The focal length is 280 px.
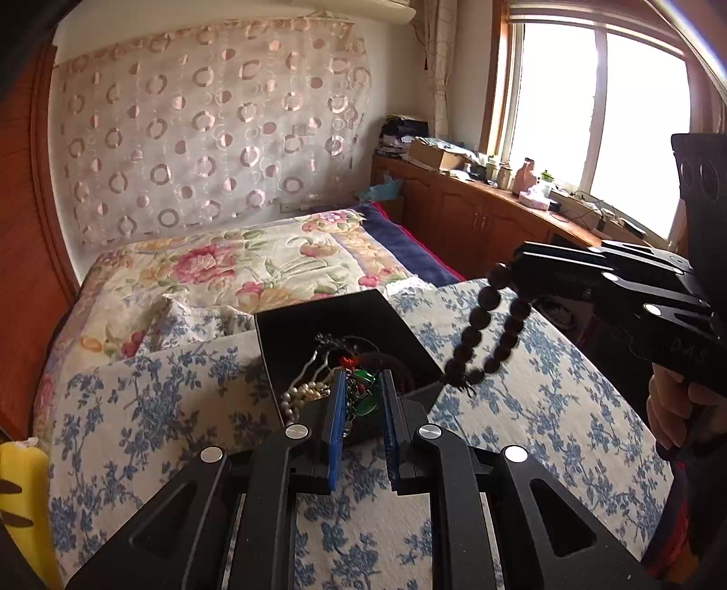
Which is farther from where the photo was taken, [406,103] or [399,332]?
[406,103]

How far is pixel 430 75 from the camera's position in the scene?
148.9 cm

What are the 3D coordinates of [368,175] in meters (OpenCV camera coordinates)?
(0.044, -1.081, 2.082)

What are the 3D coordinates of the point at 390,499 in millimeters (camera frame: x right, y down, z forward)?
(21, 144, 176)

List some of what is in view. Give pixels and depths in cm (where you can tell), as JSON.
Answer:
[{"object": "blue-flowered bedspread", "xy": [545, 408], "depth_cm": 24.4}, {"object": "black box", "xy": [318, 318], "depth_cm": 27.0}, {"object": "pearl strand", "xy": [304, 392]}]

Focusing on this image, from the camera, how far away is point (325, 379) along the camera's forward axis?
24.2cm

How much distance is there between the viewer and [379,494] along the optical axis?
17.8cm

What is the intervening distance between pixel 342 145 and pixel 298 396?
2.05 metres

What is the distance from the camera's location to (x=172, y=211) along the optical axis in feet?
4.91

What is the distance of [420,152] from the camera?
63.72 inches

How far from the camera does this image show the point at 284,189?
1846 millimetres

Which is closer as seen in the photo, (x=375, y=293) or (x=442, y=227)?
(x=375, y=293)

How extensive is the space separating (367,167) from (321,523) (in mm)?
2278

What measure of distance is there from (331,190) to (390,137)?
2.060 ft

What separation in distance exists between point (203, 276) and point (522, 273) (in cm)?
99.3

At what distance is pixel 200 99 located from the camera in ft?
3.78

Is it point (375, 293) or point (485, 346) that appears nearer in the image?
point (375, 293)

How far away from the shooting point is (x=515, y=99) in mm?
1284
